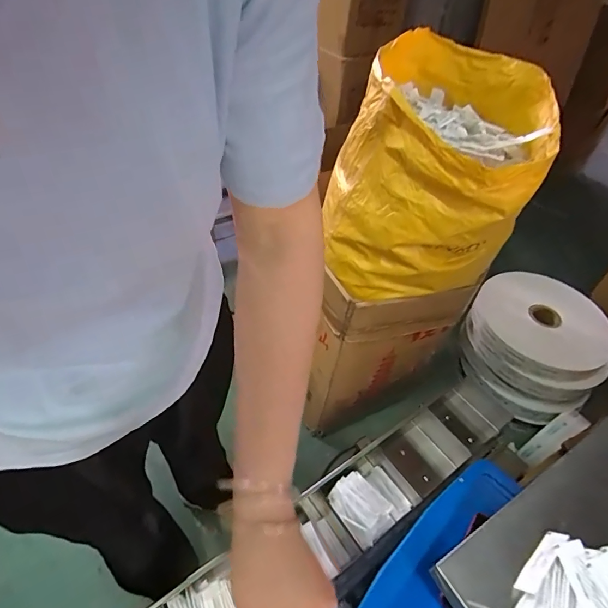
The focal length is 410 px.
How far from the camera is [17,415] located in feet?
1.01

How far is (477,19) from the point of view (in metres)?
1.70

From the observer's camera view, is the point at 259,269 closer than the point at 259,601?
No

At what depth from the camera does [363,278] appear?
0.83 m

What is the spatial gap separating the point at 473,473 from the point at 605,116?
7.775 ft

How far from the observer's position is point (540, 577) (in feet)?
1.59

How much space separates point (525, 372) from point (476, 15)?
58.13 inches

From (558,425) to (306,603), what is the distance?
1062mm

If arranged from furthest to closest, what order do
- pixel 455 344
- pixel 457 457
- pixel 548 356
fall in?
pixel 455 344, pixel 548 356, pixel 457 457

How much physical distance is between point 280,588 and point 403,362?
92.7 centimetres

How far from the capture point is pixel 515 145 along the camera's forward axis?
0.76m

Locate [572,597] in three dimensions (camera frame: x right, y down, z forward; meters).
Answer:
(0.305, 0.334, 0.462)

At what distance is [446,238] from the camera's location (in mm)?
718

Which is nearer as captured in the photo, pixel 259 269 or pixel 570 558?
pixel 259 269

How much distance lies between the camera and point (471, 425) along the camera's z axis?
40.02 inches

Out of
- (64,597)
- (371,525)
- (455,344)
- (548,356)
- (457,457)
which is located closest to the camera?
(371,525)

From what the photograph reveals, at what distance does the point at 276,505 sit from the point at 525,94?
2.951 feet

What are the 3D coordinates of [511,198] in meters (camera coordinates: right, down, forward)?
(0.349, -0.177, 0.691)

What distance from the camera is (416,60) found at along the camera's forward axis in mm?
937

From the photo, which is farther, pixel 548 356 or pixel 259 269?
pixel 548 356

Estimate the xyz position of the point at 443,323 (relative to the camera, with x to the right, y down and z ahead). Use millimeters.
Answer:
(319, 45, 934)

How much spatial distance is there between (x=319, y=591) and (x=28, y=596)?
1.11 m

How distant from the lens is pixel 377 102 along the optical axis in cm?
71.1
